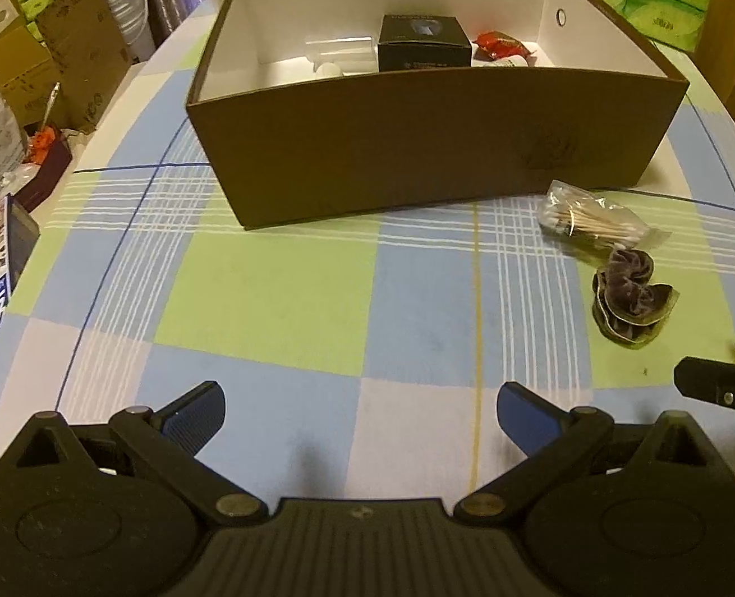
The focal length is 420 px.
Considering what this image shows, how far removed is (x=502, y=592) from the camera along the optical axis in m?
0.04

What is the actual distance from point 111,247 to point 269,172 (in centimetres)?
16.8

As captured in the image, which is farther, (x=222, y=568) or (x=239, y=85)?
(x=239, y=85)

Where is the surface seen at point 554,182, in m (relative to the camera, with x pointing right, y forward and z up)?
(0.130, 0.264, 0.080)

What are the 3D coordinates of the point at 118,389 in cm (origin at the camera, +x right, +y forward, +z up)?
(-17.1, 24.8, -6.4)

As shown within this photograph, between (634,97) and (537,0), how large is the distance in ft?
0.81

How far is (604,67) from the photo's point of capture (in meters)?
0.30

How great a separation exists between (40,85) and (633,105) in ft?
4.08

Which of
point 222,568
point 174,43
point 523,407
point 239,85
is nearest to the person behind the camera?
point 222,568

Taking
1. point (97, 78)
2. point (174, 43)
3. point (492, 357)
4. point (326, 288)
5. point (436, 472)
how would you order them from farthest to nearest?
point (97, 78), point (174, 43), point (326, 288), point (492, 357), point (436, 472)

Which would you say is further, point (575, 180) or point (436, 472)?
point (575, 180)

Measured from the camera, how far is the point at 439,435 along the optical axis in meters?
0.23

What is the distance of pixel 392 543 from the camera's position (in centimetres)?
5.3

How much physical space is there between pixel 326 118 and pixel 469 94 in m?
0.08

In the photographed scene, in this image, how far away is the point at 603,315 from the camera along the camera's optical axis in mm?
244

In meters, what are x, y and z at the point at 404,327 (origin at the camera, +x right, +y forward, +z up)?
(0.023, 0.262, -0.018)

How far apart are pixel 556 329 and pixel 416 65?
0.24 m

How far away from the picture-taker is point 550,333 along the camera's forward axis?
253 millimetres

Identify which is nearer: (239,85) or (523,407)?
(523,407)

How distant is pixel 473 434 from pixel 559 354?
0.251 feet

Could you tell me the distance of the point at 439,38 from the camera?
30.2cm

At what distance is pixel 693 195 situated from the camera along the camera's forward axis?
0.30 metres

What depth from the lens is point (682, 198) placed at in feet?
0.98
